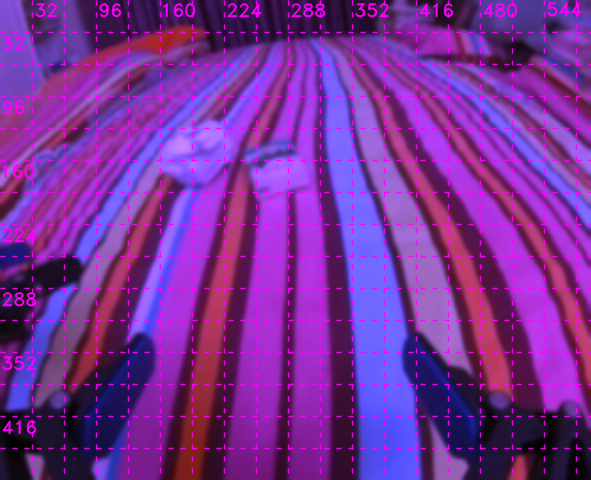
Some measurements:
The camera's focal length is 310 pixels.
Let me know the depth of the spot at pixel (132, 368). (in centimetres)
8.3
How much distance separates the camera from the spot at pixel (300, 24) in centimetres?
210.9
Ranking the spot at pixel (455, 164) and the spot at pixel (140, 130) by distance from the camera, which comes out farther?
spot at pixel (140, 130)
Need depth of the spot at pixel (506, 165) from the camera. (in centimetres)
28.0
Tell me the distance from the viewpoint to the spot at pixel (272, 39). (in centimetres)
220.9
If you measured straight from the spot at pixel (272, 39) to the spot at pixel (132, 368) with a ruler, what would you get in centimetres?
277.5
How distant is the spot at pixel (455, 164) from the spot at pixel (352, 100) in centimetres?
21.6
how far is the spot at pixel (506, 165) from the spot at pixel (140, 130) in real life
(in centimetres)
57.9
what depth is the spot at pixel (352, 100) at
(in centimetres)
43.4
